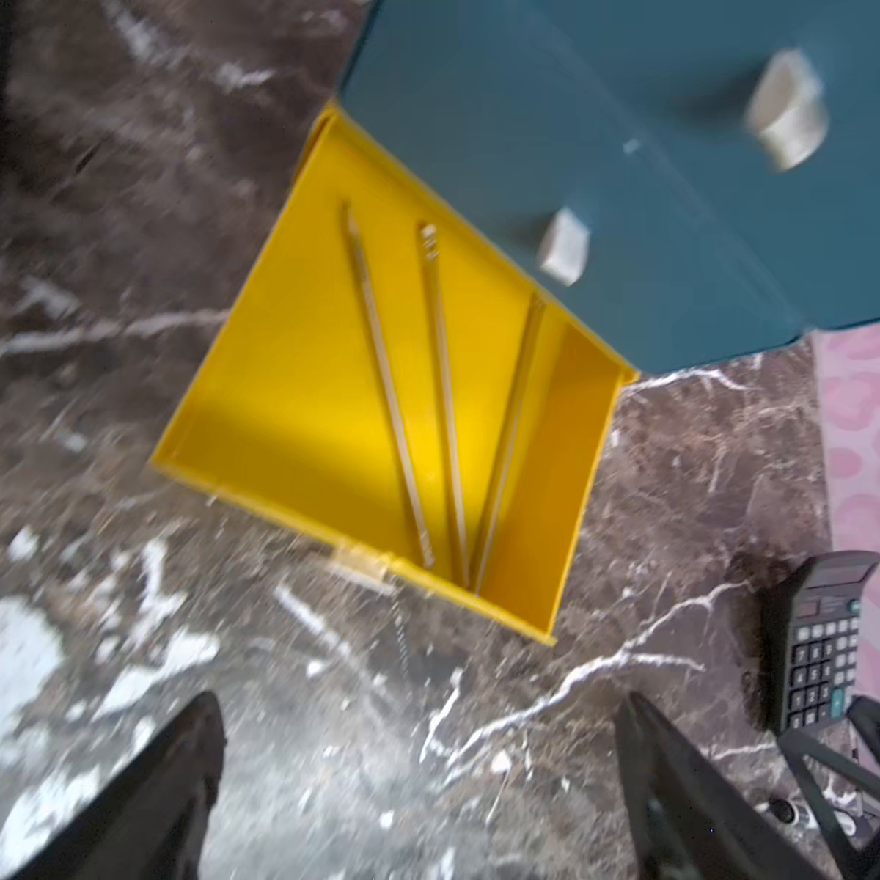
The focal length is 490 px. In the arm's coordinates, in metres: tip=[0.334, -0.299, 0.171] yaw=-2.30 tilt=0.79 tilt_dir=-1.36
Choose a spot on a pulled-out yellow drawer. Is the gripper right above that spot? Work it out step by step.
Pulled-out yellow drawer: pixel (281, 435)
Going straight down, the gripper lands at: (247, 600)
Gap right in the picture ≈ 0.012 m
Gap up in the picture ≈ 0.074 m
Picture right, in the arm's axes = (cos(yaw), sin(yaw)) = (cos(-2.30), sin(-2.30)) = (-0.666, -0.746)
Picture up, in the arm's axes = (-sin(yaw), cos(yaw)) = (0.746, -0.666)
Move = gap right × picture right + gap up × picture up = 0.012 × (-0.666, -0.746) + 0.074 × (0.746, -0.666) = (0.047, -0.058) m
New position = tip + move = (0.334, -0.299) + (0.047, -0.058) = (0.381, -0.357) m
Length of the move = √(0.047² + (-0.058)²) = 0.075 m
Lined up (within 0.02 m)? 0.075 ≥ 0.02, so no
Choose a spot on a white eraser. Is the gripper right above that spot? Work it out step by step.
White eraser: pixel (564, 248)
Going straight down, the gripper lands at: (247, 600)
Gap right in the picture ≈ 0.081 m
Gap up in the picture ≈ 0.127 m
Picture right, in the arm's axes = (cos(yaw), sin(yaw)) = (cos(-2.30), sin(-2.30)) = (-0.666, -0.746)
Picture up, in the arm's axes = (-sin(yaw), cos(yaw)) = (0.746, -0.666)
Move = gap right × picture right + gap up × picture up = 0.081 × (-0.666, -0.746) + 0.127 × (0.746, -0.666) = (0.041, -0.145) m
New position = tip + move = (0.334, -0.299) + (0.041, -0.145) = (0.375, -0.444) m
Length of the move = √(0.041² + (-0.145)²) = 0.151 m
Lined up (within 0.02 m)? 0.151 ≥ 0.02, so no
